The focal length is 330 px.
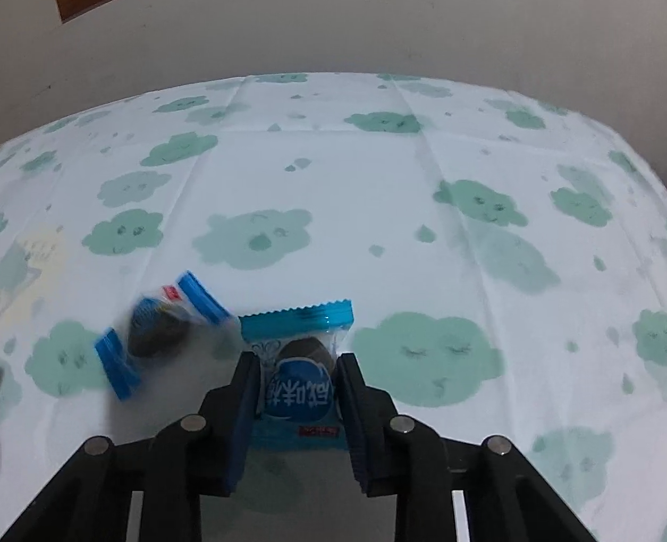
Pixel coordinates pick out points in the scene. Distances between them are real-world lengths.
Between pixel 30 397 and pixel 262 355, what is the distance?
0.138 meters

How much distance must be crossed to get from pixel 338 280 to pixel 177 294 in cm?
7.7

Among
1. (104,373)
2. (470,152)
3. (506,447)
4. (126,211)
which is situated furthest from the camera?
(470,152)

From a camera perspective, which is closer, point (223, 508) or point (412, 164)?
point (223, 508)

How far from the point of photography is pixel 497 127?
27.5 centimetres

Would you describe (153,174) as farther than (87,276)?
Yes

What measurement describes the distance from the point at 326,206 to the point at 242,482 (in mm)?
151

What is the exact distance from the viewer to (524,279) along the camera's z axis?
16.0 cm

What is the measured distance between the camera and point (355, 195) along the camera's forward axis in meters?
0.197

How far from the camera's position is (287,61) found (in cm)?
86.0

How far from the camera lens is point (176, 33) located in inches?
29.18

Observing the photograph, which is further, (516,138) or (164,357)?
(516,138)

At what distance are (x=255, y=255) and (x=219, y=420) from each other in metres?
0.103

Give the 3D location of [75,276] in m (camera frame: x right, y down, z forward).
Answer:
(-0.158, 0.003, 0.155)

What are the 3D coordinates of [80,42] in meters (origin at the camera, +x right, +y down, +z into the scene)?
(-0.854, -0.825, 0.669)

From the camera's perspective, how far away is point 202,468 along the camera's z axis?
0.202 feet

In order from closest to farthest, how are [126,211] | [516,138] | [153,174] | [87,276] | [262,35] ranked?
1. [87,276]
2. [126,211]
3. [153,174]
4. [516,138]
5. [262,35]

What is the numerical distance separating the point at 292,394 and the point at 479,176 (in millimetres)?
202

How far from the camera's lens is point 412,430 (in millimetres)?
74

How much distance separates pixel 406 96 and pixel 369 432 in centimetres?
32.7

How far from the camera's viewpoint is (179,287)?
0.144 metres

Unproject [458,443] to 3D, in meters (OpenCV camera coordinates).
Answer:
(0.034, 0.045, 0.073)

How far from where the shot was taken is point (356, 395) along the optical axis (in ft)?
0.295
